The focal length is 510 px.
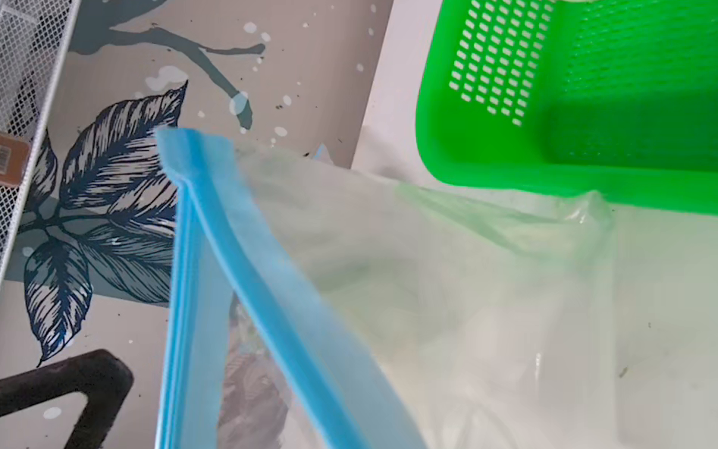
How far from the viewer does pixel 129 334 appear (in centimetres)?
64.1

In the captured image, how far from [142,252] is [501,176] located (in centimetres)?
48.5

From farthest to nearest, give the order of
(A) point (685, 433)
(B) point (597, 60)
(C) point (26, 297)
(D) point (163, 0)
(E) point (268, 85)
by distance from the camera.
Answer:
(E) point (268, 85), (D) point (163, 0), (C) point (26, 297), (B) point (597, 60), (A) point (685, 433)

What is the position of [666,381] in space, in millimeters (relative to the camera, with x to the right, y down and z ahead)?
(180, 85, 272)

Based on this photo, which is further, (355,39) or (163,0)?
(355,39)

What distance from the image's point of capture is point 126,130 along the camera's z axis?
0.625 metres

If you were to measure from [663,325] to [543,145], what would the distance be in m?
0.164

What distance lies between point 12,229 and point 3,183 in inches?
1.71

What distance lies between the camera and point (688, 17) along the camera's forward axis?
317 millimetres

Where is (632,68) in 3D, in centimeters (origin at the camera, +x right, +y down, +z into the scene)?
(19.1, -10.0, 34.4)

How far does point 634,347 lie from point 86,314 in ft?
1.899

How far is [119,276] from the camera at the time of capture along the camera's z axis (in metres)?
0.632

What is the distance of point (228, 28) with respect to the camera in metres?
0.668

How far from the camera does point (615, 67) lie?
35.6 centimetres

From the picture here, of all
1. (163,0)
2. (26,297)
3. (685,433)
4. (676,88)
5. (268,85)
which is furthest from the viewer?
(268,85)

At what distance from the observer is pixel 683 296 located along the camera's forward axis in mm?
276

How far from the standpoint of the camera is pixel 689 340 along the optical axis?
0.877 feet

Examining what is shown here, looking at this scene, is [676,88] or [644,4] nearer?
[676,88]

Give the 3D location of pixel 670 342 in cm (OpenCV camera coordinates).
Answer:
(18.4, 6.5, 27.5)

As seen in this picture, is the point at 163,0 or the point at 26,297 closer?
the point at 26,297

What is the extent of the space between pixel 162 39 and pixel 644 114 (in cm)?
52.9

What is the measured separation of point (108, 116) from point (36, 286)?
18.9cm

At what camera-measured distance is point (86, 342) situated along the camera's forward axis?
0.622 metres
